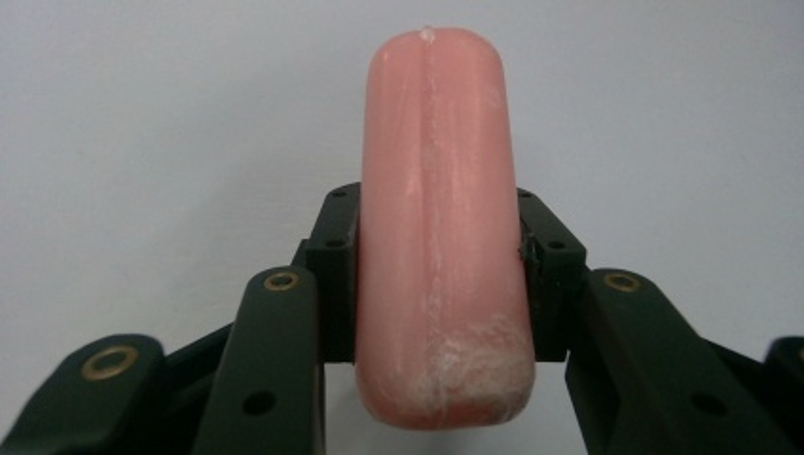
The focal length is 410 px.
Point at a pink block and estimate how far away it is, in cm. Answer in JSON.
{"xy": [444, 342], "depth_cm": 7.2}
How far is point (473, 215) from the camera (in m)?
0.080
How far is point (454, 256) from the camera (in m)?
0.077
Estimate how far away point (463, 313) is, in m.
0.074
